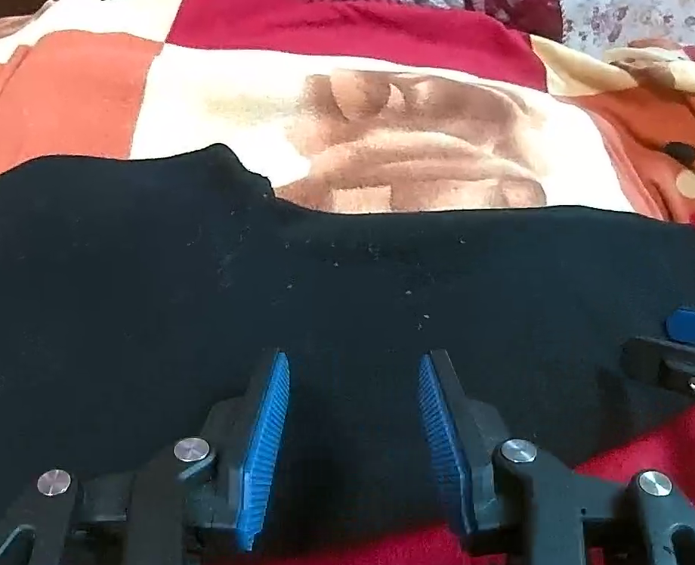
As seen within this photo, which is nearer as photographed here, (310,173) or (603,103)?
(310,173)

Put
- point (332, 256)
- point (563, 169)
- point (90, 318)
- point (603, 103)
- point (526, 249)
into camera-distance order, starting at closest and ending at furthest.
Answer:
1. point (90, 318)
2. point (332, 256)
3. point (526, 249)
4. point (563, 169)
5. point (603, 103)

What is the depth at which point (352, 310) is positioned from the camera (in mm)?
167

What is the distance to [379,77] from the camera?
256 millimetres

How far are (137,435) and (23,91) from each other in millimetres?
202

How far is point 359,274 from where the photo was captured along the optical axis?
17.6 cm

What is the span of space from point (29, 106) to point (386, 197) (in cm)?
19.5

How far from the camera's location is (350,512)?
5.29 inches

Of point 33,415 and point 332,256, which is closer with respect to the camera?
point 33,415

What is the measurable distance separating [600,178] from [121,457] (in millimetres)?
324

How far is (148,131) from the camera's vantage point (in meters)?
0.205

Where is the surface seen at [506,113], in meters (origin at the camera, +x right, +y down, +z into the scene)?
(0.106, -0.111, 0.283)

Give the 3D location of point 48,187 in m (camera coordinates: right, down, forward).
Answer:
(-0.108, -0.033, 0.140)

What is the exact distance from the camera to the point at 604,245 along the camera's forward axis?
8.97 inches

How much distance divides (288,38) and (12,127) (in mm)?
194

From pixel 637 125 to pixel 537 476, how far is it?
0.396 m

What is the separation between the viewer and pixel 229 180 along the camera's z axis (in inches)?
6.74

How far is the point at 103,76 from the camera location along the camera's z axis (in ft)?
0.685

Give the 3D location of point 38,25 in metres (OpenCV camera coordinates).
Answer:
(-0.217, -0.174, 0.233)

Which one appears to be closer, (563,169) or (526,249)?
(526,249)

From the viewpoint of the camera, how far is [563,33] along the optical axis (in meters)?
0.460

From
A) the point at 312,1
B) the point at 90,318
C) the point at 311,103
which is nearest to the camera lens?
the point at 90,318

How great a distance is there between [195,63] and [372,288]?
0.168m
